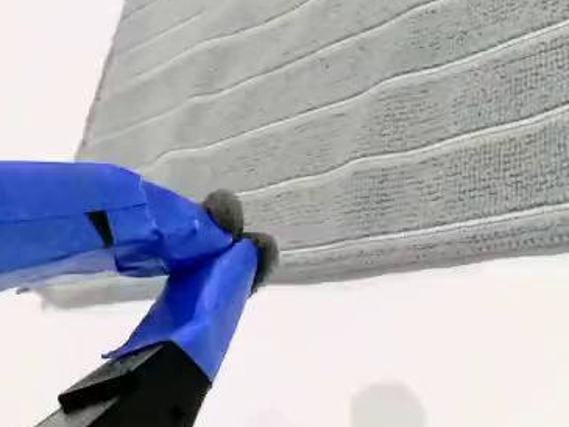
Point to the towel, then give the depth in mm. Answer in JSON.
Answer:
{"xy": [449, 38], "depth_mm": 205}

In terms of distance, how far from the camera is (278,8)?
0.900 feet

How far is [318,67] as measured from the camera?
0.800 feet

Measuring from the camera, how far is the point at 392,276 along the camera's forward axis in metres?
0.194

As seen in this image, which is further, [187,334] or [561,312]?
[561,312]

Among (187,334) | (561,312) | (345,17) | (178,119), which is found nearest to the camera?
(187,334)

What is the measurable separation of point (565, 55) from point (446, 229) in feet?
0.177

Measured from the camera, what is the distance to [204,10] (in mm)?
317

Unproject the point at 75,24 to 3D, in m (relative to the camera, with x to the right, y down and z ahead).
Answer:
(-0.124, -0.113, 0.417)

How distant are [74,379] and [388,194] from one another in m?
0.157

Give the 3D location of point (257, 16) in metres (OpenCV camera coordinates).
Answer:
(-0.011, -0.080, 0.283)

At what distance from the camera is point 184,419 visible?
0.100 metres

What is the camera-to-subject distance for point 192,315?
11.4 centimetres

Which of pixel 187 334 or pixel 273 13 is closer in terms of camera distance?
pixel 187 334

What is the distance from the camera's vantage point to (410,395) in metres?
0.179

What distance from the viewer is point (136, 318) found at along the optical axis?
272mm
